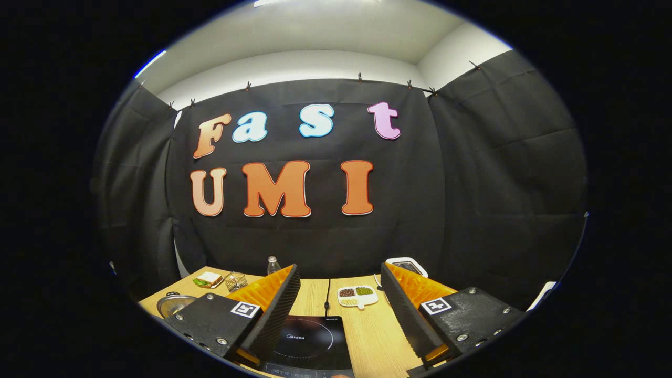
Judge whether pixel <347, 144> lies more than 24 in away from the camera. (yes/no)
Answer:
yes
Taking 44 in as the threshold, is pixel <232, 150> beyond it from the camera? (yes/no)
Answer:
no
How far apart are pixel <232, 150> and pixel <347, 144> in real space, point to point?
Answer:
25.4 in
Tell me how far into the scene pixel <433, 162> sits, measured from the camera.
Answer:
34.5 in
Report the depth value at pixel <395, 139>.
Answer:
34.1 in
How far does pixel <349, 207> sit from pixel <395, 139>?
Answer:
19.9 in
Camera distance of pixel <462, 129>?
Answer:
28.5 in
